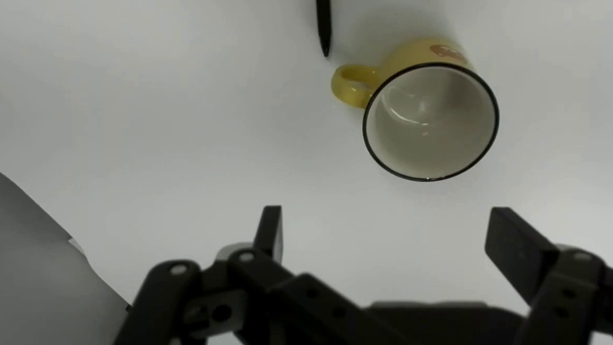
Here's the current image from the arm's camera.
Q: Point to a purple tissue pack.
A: not in this picture
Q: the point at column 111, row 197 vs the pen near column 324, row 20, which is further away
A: the point at column 111, row 197
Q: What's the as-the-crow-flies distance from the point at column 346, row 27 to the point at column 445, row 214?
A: 23.2 cm
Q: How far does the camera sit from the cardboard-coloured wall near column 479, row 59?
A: no cardboard-coloured wall in view
